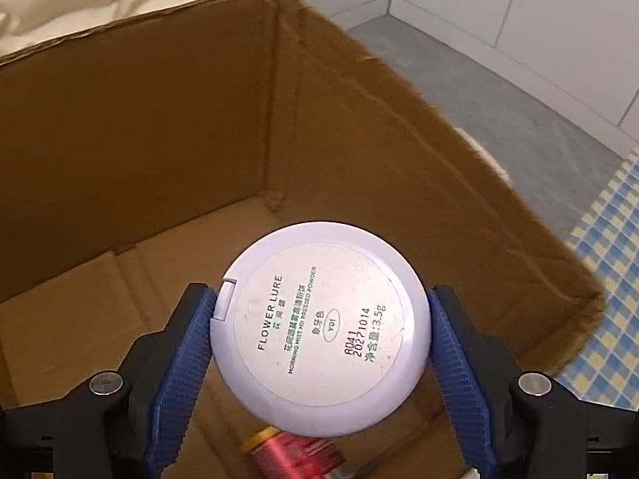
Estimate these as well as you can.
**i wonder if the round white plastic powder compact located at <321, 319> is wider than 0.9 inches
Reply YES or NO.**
YES

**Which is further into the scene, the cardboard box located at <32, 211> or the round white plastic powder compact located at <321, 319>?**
cardboard box

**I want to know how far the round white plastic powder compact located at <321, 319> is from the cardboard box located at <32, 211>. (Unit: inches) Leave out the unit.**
10.9

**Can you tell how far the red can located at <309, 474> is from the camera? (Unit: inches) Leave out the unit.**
9.2

